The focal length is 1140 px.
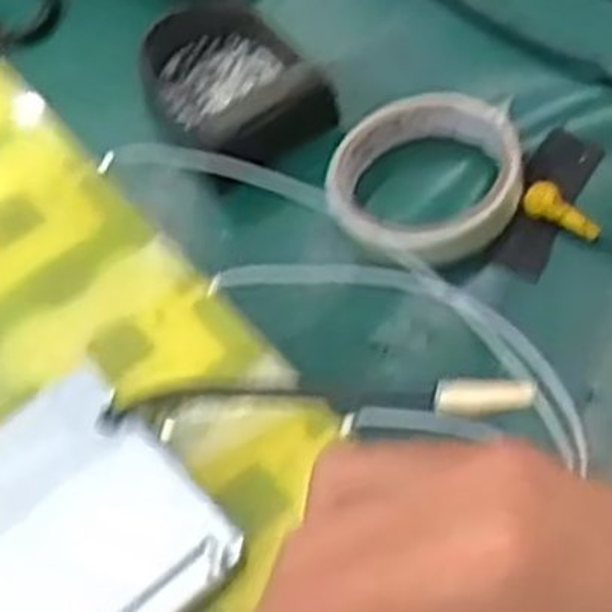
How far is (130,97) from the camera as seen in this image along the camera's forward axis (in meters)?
0.627

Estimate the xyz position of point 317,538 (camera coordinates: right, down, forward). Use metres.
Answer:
(0.003, 0.055, 0.281)

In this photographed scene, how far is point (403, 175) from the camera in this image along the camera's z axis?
22.56 inches

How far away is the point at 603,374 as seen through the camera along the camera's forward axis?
0.493m

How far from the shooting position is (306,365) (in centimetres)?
51.1

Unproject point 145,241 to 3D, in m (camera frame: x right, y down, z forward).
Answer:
(-0.053, -0.022, 0.388)

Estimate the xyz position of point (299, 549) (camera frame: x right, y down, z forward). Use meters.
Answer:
(-0.001, 0.058, 0.282)

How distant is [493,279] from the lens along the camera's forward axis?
20.74 inches

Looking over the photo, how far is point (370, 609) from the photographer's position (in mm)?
258

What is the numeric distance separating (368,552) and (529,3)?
1.378ft

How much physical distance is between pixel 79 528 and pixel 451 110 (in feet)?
1.009

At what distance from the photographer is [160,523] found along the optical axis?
1.067 feet

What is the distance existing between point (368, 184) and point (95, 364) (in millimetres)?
241

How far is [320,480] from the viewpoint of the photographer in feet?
0.979

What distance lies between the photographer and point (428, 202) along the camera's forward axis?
0.576 metres

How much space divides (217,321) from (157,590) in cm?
8.9

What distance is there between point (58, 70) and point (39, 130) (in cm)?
23.8
